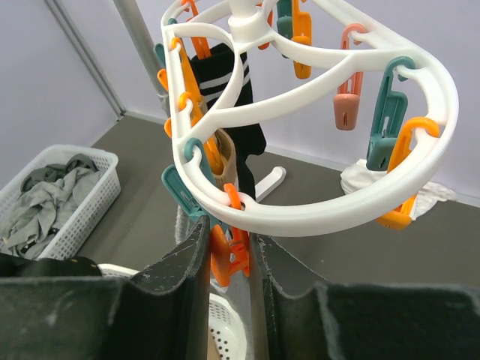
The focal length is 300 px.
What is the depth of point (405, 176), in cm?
9.4
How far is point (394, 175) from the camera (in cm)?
9.5
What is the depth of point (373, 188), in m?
0.095
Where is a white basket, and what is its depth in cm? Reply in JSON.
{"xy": [69, 239], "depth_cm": 62.9}
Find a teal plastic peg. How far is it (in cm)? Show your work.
Position in the image: (392, 103)
Edges: (375, 110), (404, 116)
Size in pixels = √((404 − 375)² + (116 − 110)²) = 30 px
True size ≈ 1.5 cm
Distance from the camera = focal length × true size ÷ size in pixels = 300 × 1.5 ÷ 30 = 15.0 cm
